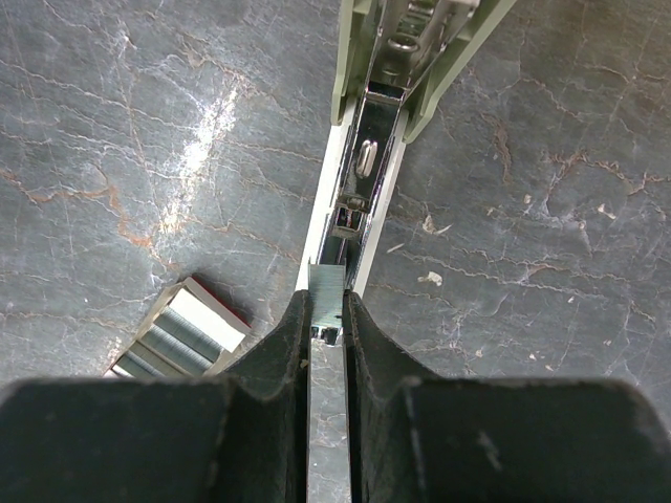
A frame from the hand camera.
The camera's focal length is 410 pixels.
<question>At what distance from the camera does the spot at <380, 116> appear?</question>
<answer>5 inches</answer>
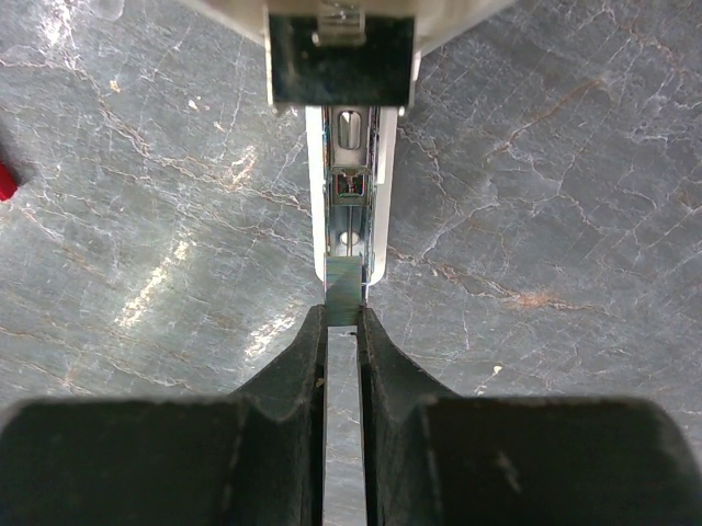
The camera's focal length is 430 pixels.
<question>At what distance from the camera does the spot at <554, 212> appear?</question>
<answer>7 inches</answer>
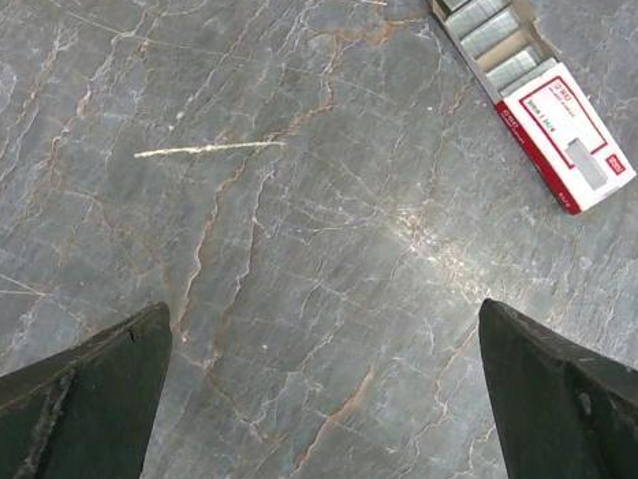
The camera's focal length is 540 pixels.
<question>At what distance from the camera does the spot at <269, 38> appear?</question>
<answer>10 inches</answer>
